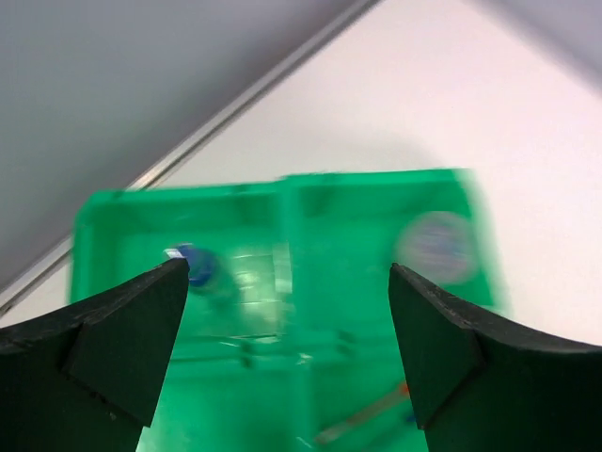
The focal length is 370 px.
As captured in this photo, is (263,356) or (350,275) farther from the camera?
(350,275)

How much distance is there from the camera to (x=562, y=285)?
348 mm

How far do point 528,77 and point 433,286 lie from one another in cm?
42.1

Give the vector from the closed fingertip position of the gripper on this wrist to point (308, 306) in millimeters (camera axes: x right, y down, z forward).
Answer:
(11, 35, 99)

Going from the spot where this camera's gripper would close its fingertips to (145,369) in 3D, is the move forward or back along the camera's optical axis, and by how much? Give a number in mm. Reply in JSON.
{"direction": "back", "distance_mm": 39}

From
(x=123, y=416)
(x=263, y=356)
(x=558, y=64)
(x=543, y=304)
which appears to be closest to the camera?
(x=123, y=416)

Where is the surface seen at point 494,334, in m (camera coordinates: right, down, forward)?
(0.040, 0.022, 0.076)

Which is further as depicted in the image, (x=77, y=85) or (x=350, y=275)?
(x=350, y=275)

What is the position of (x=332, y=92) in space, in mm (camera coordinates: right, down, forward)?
(34, -147, 397)

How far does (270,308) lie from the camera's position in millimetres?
323

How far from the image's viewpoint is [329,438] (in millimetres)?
293

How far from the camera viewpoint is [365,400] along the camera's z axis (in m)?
0.304

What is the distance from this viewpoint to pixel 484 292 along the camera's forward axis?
28.6cm

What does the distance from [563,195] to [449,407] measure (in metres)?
0.382

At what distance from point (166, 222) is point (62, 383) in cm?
24.9

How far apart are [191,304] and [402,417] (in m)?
0.201

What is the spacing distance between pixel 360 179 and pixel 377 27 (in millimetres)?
252

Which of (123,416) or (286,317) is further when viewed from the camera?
(286,317)

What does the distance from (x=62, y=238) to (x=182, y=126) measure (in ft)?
0.530

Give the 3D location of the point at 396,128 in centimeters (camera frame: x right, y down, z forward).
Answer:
(10.0, -10.6, 38.8)

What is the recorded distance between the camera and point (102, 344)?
0.285 ft

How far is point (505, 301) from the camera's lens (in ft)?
1.116

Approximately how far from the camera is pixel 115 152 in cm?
34.2

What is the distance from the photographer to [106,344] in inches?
3.50

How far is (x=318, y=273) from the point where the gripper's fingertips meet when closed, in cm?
18.4

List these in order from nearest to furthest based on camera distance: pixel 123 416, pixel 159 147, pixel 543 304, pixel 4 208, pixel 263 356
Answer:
pixel 123 416 < pixel 263 356 < pixel 4 208 < pixel 543 304 < pixel 159 147

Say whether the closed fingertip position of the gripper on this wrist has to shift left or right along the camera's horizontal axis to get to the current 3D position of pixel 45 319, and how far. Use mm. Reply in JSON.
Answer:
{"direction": "left", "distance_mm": 54}
